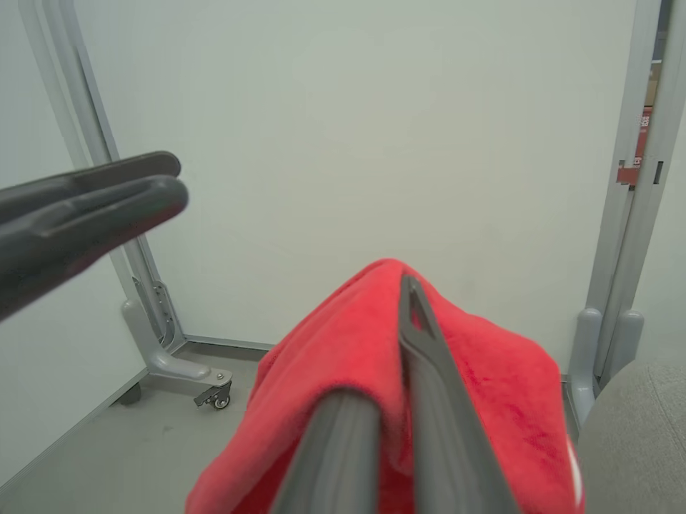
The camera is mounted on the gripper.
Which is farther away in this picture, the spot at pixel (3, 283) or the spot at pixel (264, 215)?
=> Depth comparison of the spot at pixel (3, 283) and the spot at pixel (264, 215): the farther is the spot at pixel (264, 215).
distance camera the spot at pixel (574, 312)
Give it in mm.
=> From the lens, the spot at pixel (574, 312) is about 594 mm away.
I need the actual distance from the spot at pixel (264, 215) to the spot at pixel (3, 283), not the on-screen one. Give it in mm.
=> The segment joining the spot at pixel (264, 215) and the spot at pixel (3, 283) has a length of 664 mm.
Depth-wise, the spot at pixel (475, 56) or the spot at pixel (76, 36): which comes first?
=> Depth-wise, of the spot at pixel (475, 56) and the spot at pixel (76, 36), the nearer is the spot at pixel (475, 56).
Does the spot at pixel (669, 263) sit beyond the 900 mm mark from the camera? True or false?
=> False.
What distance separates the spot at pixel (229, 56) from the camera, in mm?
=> The camera's distance to the spot at pixel (229, 56) comes out to 628 mm.
